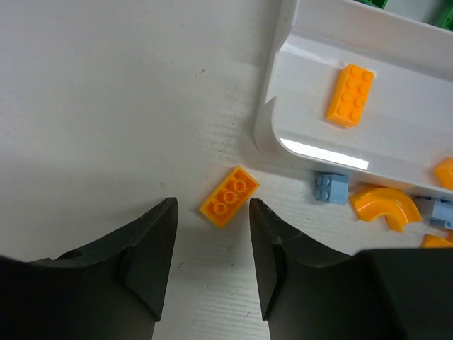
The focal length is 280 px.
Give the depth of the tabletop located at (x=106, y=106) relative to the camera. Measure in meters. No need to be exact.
0.15 meters
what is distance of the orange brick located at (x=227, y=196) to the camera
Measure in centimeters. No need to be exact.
15 centimeters
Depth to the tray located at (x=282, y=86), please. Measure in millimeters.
161 millimeters
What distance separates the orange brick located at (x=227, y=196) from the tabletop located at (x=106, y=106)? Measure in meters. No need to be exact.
0.08 meters
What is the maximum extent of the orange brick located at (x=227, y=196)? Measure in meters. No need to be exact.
0.03 meters
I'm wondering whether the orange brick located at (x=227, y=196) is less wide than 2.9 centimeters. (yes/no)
Yes
